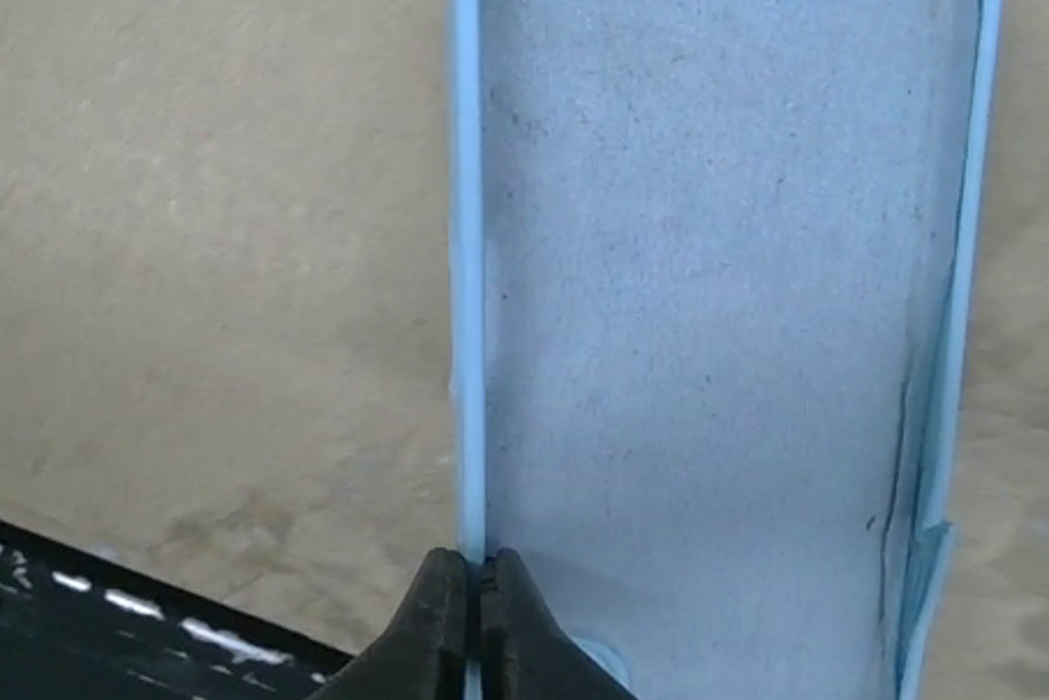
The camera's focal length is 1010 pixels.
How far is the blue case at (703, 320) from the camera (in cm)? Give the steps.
Physical size ≈ 8.1 cm
Edge pixels: (453, 318), (963, 323)
Size in the image = sqrt((963 - 453)^2 + (323 - 318)^2) = 510 px
Distance = focal length * physical size / size in the image = 1010 * 8.1 / 510 = 16.0 cm
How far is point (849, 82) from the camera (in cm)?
15.0
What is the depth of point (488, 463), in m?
0.16
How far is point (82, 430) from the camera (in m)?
0.21
